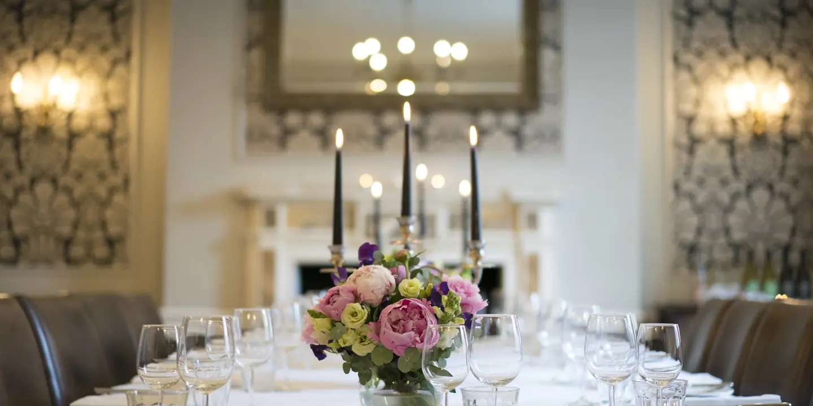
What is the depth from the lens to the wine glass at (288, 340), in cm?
187.0
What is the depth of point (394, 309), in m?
1.340
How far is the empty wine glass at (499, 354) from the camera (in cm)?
116.4
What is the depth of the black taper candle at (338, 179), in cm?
184.8
